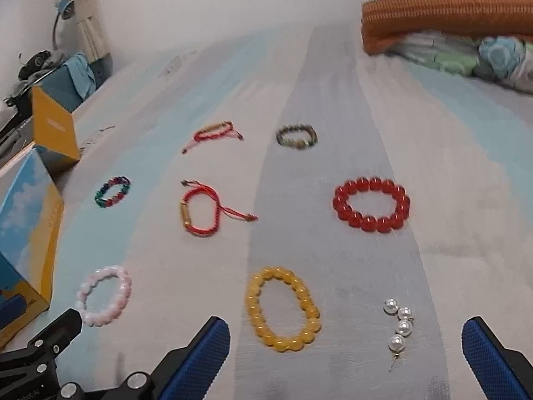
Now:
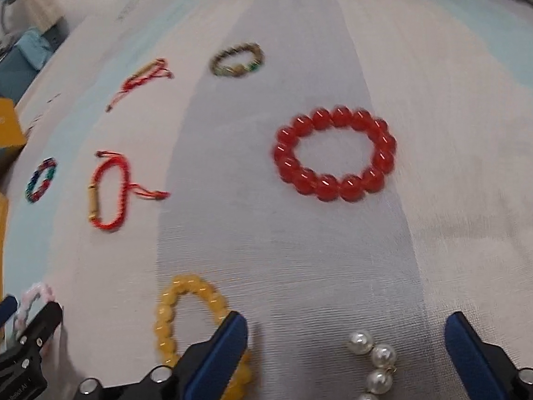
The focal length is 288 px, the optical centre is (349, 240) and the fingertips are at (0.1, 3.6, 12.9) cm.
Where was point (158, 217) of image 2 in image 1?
[249, 231]
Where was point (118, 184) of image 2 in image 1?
[212, 205]
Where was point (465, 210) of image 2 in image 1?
[453, 240]
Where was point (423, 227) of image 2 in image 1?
[427, 249]
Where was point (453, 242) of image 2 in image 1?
[446, 258]
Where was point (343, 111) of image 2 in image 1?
[377, 180]
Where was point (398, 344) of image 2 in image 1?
[414, 309]
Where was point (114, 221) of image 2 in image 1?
[209, 229]
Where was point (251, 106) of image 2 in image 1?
[313, 171]
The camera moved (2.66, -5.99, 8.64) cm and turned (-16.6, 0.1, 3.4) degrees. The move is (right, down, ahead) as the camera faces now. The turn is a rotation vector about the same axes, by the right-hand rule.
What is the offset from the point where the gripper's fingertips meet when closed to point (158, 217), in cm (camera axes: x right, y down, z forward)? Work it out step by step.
Match in image 1: (249, 231)
Lens distortion: too large to triangulate
Depth by eye ≈ 15.5 cm
Right of the camera ≈ -12.3 cm
Down from the camera ≈ -1.5 cm
Offset = (right, down, depth) - fingertips = (-12.3, -1.5, 15.5) - (0.1, 3.6, 12.9) = (-12.4, -5.1, 2.6) cm
Between the fingers? no
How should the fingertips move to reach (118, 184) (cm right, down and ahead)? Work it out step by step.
Match in image 1: (212, 205)
Lens distortion: too large to triangulate
Depth by eye ≈ 16.6 cm
Right of the camera ≈ -17.8 cm
Down from the camera ≈ -4.3 cm
Offset = (right, down, depth) - fingertips = (-17.8, -4.3, 16.6) - (0.1, 3.6, 12.9) = (-17.9, -7.9, 3.7) cm
Between the fingers? no
